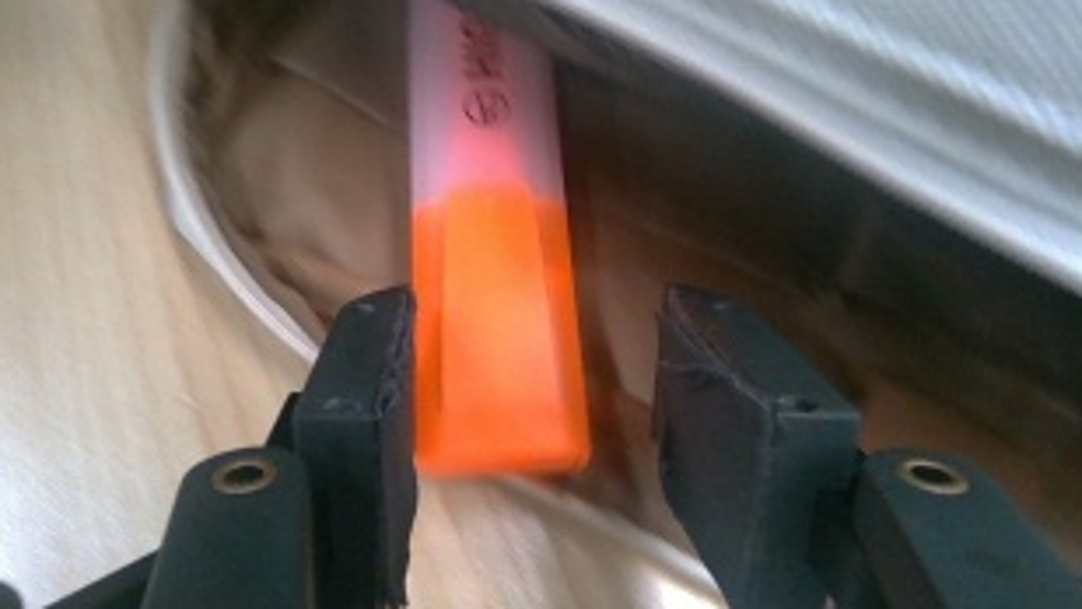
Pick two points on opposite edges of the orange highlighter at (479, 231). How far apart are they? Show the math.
Real span ≈ 2.0 cm
Edge pixels: (413, 233), (563, 230)
Span in pixels = √((563 − 413)² + (233 − 230)²) = 150 px
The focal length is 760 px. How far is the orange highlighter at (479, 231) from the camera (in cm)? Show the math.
Distance = focal length × real span ÷ span in pixels = 760 × 2.0 ÷ 150 = 10.1 cm
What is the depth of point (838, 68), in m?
0.074
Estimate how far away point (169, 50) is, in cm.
15.5
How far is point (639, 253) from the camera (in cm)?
13.6
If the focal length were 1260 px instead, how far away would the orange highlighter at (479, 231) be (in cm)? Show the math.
Distance = focal length × real span ÷ span in pixels = 1260 × 2.0 ÷ 150 = 16.8 cm
